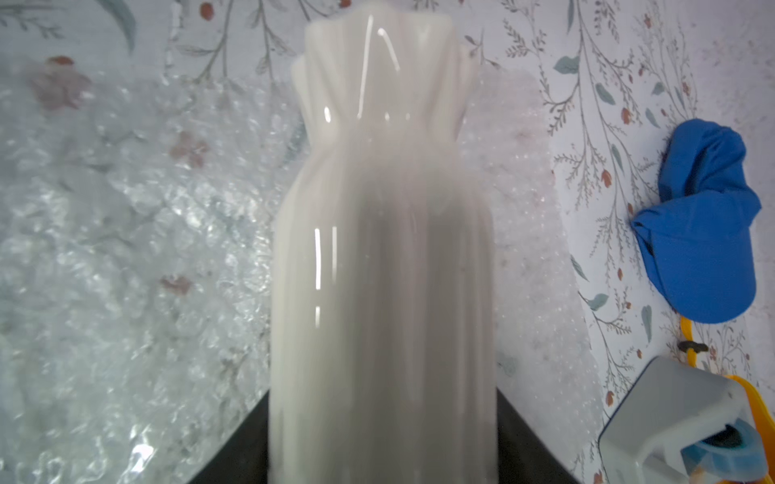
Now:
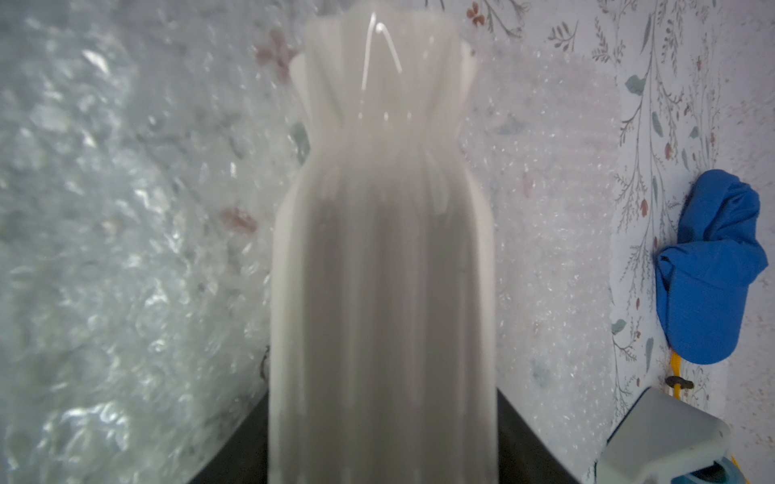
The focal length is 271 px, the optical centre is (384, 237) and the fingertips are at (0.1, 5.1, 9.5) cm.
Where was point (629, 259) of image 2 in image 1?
[597, 233]
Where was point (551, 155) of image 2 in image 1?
[469, 159]
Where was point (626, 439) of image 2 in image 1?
[631, 414]
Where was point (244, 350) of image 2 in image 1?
[196, 379]
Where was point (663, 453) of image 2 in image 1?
[669, 424]
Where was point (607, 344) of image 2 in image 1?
[579, 321]
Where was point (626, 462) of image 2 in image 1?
[629, 438]
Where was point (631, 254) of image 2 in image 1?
[600, 227]
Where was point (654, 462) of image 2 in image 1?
[659, 433]
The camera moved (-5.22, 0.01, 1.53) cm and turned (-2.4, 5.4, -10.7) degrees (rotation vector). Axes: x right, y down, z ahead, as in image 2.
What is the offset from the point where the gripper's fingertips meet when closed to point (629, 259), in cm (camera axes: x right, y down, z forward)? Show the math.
Same point in image 1: (597, 233)
Lens distortion: small
With the camera's turn undone = (597, 233) rotated by (2.4, -5.4, 10.7) degrees = (557, 257)
Parallax in x = 557 - 629 = -72 px
Pixels from centre = 557 - 384 = 173 px
Depth = (focal length * move right - pixels from centre * move ahead) / parallax = (271 * (-5.22) - 173 * 1.53) / (-72) = (-1414.62 - 264.69) / (-72) = -1679.31 / (-72) = 23.3 cm
Right of the camera = (x - centre x) * depth / focal length = (629 - 384) * 23.3 / 271 = 21.1 cm
Down from the camera = (y - centre y) * depth / focal length = (259 - 237) * 23.3 / 271 = 1.9 cm
Offset = (right, down, depth) - fingertips = (21.1, 1.9, 23.3) - (0.1, 5.1, 9.5) = (21.0, -3.2, 13.8) cm
Between the fingers? no
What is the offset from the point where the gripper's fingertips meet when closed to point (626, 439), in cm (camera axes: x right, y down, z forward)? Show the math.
Same point in image 1: (631, 414)
Lens distortion: small
With the camera's turn undone = (631, 414) rotated by (2.4, -5.4, 10.7) degrees = (551, 423)
Parallax in x = 551 - 626 = -75 px
Pixels from centre = 551 - 384 = 167 px
Depth = (focal length * move right - pixels from centre * move ahead) / parallax = (271 * (-5.22) - 167 * 1.53) / (-75) = (-1414.62 - 255.51) / (-75) = -1670.13 / (-75) = 22.3 cm
Right of the camera ~ 20.0 cm
Down from the camera ~ 15.6 cm
Offset = (right, down, depth) - fingertips = (20.0, 15.6, 22.3) - (0.1, 5.1, 9.5) = (19.9, 10.5, 12.8) cm
Between the fingers? no
